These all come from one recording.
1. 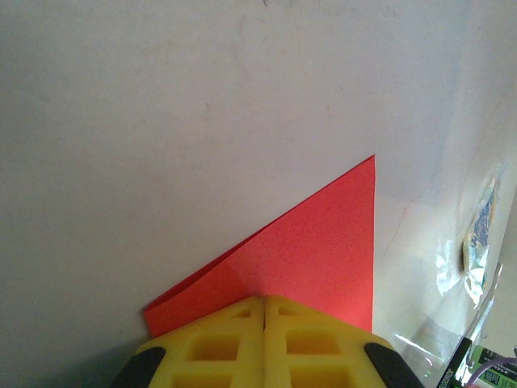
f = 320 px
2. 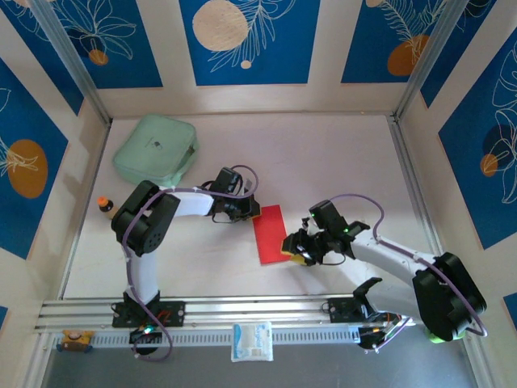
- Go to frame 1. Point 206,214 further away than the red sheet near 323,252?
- No.
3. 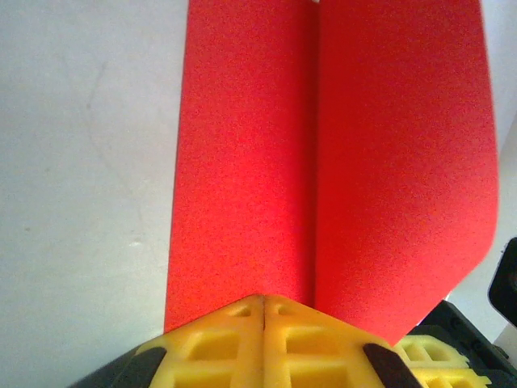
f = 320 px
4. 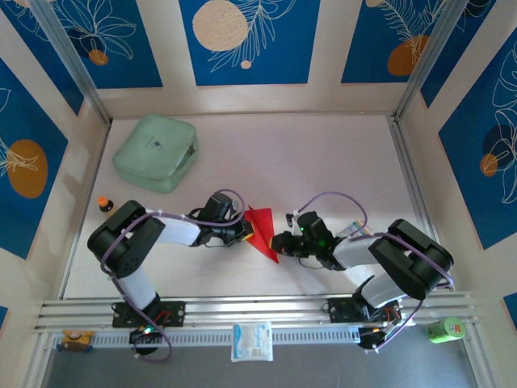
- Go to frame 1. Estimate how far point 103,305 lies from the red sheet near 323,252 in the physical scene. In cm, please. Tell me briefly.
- About 7.5 cm, straight-line.
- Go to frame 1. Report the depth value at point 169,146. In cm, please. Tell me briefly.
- About 6.3 cm from the camera.
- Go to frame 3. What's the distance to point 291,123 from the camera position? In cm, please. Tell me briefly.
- Estimated at 8.6 cm.
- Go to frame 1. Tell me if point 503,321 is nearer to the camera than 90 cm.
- Yes.
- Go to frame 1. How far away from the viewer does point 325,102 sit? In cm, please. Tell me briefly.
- Looks like 9.5 cm.
